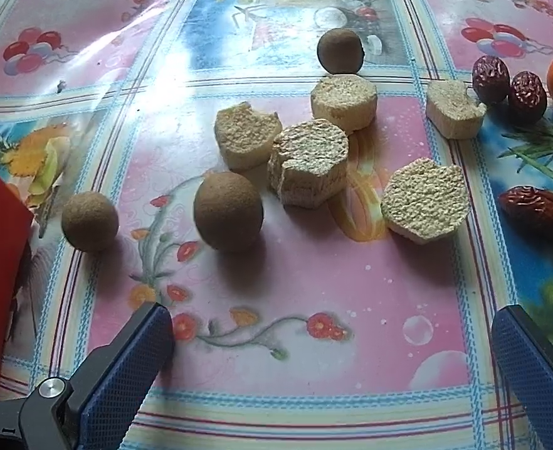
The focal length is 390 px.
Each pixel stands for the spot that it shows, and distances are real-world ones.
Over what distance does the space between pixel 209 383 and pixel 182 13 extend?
21.3cm

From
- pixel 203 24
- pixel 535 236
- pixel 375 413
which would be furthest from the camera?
pixel 203 24

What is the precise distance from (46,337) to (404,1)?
0.258 m

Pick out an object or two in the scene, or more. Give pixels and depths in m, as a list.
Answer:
- tabletop (312, 348): 0.114 m

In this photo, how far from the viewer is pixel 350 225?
0.436ft

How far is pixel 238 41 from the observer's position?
0.192m

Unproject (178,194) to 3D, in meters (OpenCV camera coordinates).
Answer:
(-0.038, -0.011, 0.147)

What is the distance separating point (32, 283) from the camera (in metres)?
0.134

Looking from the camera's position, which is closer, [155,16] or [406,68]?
[406,68]

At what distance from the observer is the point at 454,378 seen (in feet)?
0.338

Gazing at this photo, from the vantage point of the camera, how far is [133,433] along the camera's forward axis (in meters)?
0.104

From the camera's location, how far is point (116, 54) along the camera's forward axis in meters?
0.202

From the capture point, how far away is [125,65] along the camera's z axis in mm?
194

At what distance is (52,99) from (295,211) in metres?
0.162

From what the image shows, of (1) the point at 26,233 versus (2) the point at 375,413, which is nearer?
(2) the point at 375,413

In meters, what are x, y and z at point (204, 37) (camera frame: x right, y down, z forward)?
(-0.043, -0.103, 0.197)

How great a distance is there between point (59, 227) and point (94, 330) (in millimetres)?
50

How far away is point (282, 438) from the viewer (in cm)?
10.1
